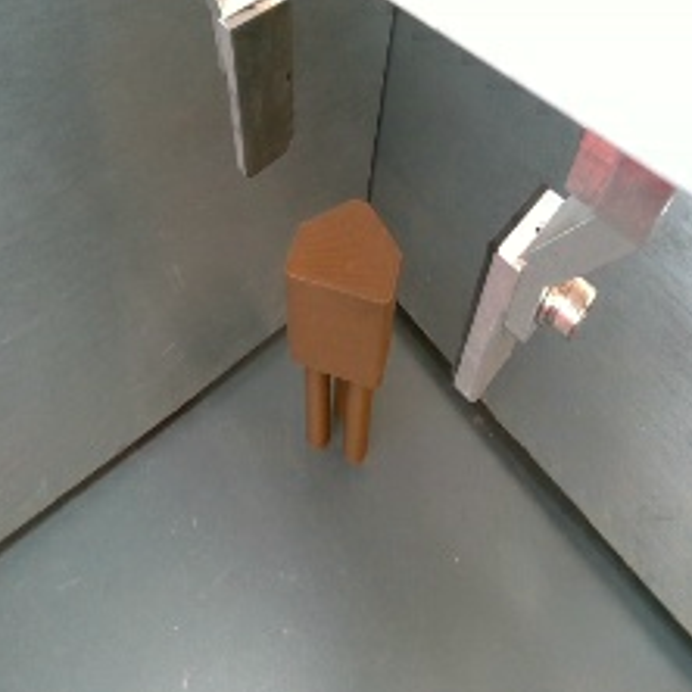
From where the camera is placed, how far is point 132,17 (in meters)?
0.230

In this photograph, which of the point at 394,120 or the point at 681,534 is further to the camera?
the point at 394,120

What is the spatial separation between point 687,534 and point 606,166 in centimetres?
18.1

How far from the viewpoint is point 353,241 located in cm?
18.2

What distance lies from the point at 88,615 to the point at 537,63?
0.233 m

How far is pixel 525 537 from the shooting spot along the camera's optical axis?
0.238m

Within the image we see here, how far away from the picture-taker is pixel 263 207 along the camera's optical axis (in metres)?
0.269

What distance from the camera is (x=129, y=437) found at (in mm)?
241

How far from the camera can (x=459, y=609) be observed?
0.221m

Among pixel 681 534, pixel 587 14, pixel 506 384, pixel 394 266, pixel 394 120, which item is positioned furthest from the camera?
pixel 394 120

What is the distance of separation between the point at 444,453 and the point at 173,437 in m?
0.142

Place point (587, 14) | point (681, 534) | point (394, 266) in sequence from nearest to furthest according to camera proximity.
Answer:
point (587, 14), point (394, 266), point (681, 534)

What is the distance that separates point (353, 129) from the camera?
296mm

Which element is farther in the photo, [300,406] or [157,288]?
[300,406]

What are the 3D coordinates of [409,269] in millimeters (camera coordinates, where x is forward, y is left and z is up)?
(285, -37, 33)

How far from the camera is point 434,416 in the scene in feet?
0.878

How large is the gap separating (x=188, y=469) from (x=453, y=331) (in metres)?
0.150

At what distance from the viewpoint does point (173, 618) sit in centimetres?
21.3

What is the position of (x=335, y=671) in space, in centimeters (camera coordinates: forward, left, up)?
(20.7, 0.5, -10.4)

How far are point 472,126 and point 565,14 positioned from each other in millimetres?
214

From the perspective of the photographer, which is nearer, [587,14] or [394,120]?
[587,14]

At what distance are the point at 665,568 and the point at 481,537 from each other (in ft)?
0.250

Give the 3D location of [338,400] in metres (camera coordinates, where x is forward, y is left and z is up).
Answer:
(0.261, 0.004, -0.022)
